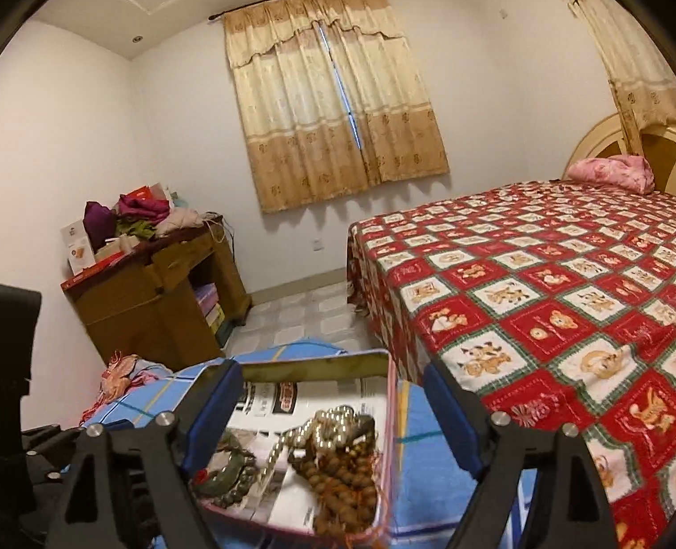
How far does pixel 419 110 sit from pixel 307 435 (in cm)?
224.5

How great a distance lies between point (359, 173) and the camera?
191.7 cm

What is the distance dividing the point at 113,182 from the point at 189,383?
1827 mm

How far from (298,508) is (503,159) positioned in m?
2.664

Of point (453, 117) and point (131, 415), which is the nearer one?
point (131, 415)

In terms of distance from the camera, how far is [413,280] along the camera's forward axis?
0.480 meters

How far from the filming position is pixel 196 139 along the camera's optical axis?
1.736 metres

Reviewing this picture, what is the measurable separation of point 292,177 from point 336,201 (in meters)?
0.383

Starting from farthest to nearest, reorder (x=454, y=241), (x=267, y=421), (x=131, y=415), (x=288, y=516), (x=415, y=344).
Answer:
(x=454, y=241) → (x=415, y=344) → (x=131, y=415) → (x=267, y=421) → (x=288, y=516)

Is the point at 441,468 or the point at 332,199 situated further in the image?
the point at 332,199

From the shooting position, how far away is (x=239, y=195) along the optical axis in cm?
193.2

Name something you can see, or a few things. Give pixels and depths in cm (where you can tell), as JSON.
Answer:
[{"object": "red patterned quilt", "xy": [561, 299], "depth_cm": 26.7}, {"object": "pearl necklace", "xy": [325, 428]}, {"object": "wooden cabinet", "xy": [161, 299], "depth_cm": 96.0}]

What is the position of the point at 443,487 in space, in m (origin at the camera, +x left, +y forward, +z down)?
(-0.068, 0.121, 0.131)

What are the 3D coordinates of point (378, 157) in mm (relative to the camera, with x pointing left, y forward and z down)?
(-295, 1841, -856)

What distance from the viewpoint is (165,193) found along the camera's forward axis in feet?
5.212

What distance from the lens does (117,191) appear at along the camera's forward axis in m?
1.340

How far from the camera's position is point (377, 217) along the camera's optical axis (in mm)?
1182

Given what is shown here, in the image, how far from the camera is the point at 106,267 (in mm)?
833
